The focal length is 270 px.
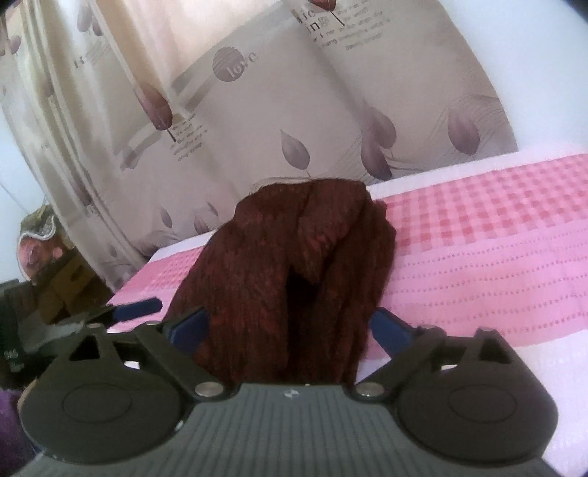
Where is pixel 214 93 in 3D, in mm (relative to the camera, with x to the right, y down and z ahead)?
(-162, -323, 505)

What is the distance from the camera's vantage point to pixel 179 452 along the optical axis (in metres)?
0.036

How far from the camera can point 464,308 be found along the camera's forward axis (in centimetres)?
19.2

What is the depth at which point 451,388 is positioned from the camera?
5.2 centimetres

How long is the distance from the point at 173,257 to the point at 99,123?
50.9cm

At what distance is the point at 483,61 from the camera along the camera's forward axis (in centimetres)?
28.1

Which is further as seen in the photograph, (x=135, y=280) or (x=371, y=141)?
(x=135, y=280)

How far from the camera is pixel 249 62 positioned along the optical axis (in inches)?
17.41

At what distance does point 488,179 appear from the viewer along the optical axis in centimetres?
31.3

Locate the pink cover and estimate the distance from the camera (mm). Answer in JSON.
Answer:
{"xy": [478, 250], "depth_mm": 232}

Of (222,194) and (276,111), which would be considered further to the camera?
(222,194)

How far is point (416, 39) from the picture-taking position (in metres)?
0.307

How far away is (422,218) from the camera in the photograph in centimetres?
32.9

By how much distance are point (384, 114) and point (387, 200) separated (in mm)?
145

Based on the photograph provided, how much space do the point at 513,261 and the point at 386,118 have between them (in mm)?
306

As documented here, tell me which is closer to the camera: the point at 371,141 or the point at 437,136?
the point at 437,136

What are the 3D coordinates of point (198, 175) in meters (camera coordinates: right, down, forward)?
(-0.234, -0.177, 0.652)

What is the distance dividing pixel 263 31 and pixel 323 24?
132 mm
